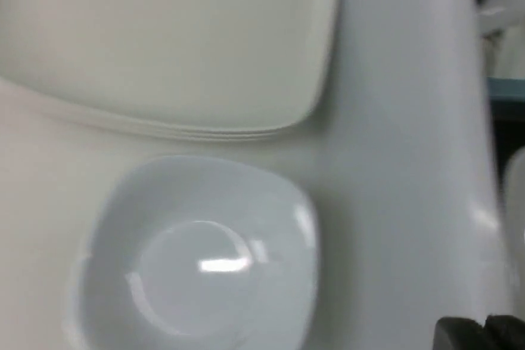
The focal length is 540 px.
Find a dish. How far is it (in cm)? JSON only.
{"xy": [191, 302], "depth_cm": 31.1}
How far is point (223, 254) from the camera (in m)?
0.32
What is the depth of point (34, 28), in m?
0.36
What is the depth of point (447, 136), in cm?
27.1
